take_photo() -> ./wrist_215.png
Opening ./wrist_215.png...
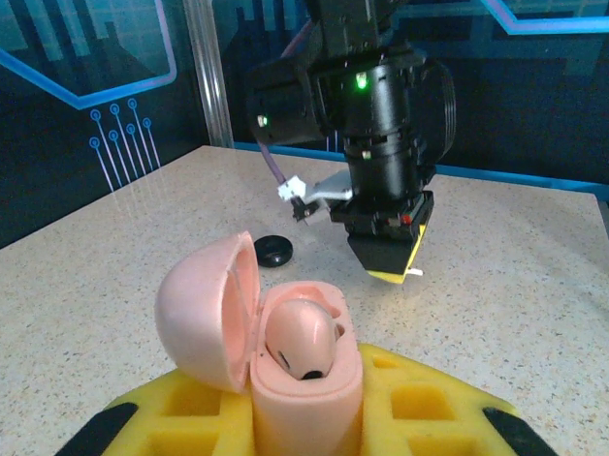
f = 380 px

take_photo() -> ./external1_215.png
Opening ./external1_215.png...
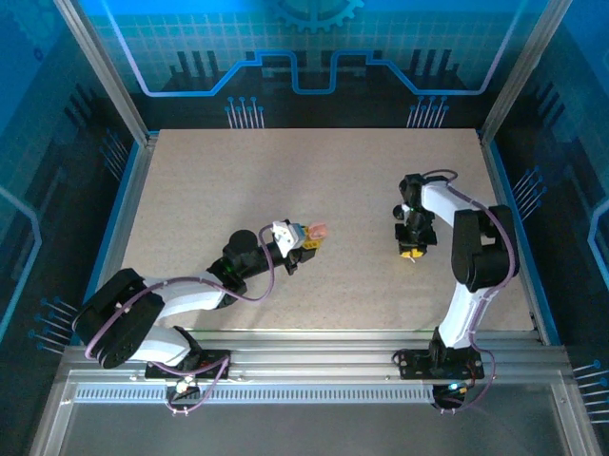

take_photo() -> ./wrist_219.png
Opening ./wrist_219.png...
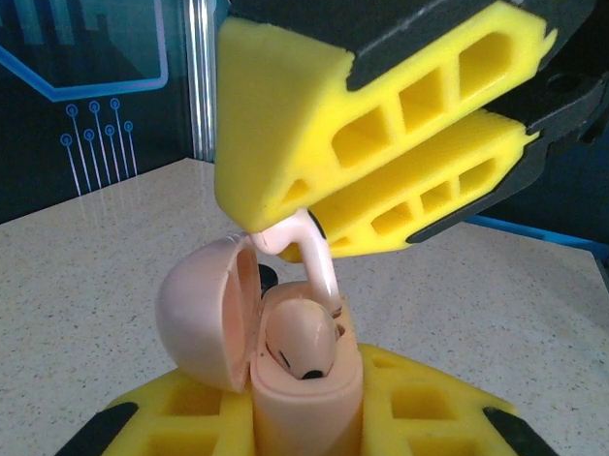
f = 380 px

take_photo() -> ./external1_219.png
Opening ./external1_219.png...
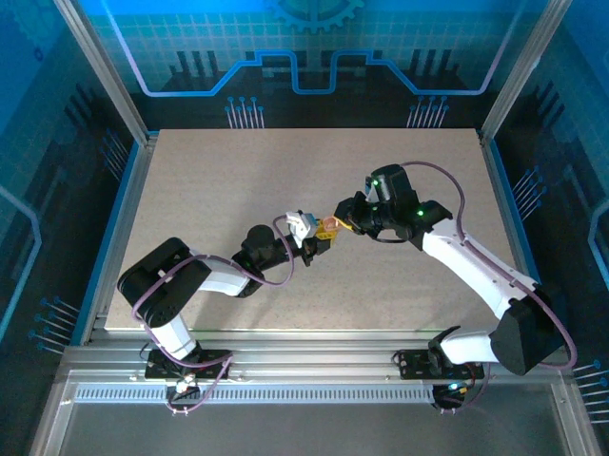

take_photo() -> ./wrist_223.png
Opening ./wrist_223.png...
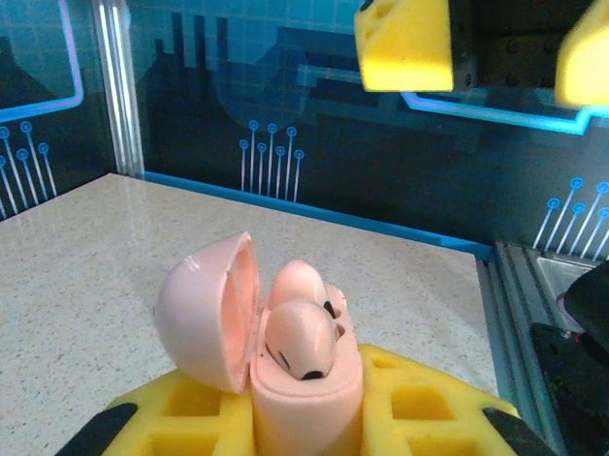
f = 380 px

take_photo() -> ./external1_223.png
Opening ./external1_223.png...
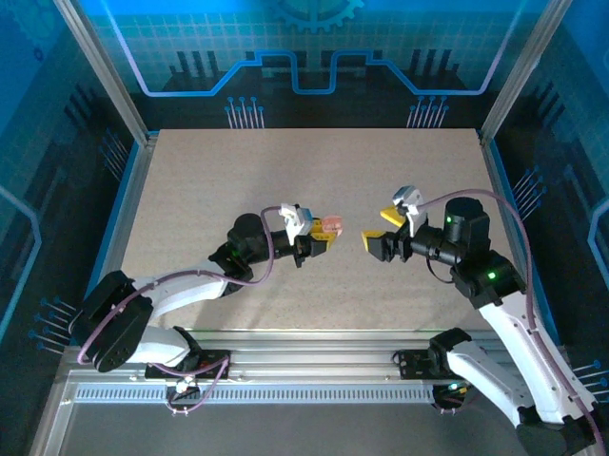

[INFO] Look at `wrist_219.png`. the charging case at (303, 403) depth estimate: 58mm
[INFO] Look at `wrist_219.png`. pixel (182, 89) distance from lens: 716mm
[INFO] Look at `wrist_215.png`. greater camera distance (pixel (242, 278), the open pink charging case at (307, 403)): pixel (242, 278)
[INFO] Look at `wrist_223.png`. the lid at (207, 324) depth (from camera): 58mm
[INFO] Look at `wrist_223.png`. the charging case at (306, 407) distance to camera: 58mm
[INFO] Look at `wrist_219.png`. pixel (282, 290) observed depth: 88mm
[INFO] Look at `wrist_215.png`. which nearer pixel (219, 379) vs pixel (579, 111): pixel (219, 379)
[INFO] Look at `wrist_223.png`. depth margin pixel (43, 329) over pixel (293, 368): 330mm
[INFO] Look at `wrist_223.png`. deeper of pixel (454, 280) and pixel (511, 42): pixel (454, 280)
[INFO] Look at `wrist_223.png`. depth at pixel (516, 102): 549mm
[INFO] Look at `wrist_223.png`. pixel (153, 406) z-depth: 62mm
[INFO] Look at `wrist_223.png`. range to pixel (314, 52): 603mm
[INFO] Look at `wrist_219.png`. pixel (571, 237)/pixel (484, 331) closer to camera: pixel (484, 331)
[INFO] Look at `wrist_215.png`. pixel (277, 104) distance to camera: 301mm
